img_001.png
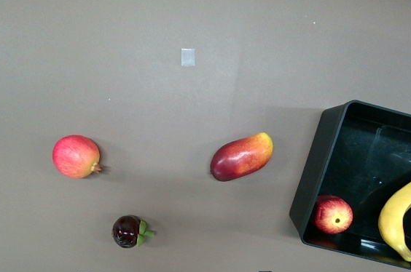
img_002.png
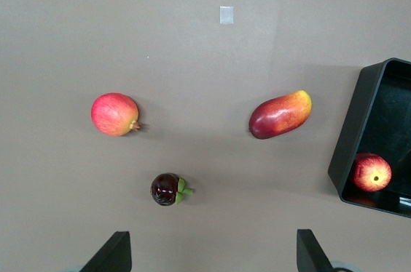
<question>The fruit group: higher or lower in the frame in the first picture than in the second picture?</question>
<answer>lower</answer>
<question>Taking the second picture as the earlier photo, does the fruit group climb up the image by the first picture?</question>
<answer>no</answer>
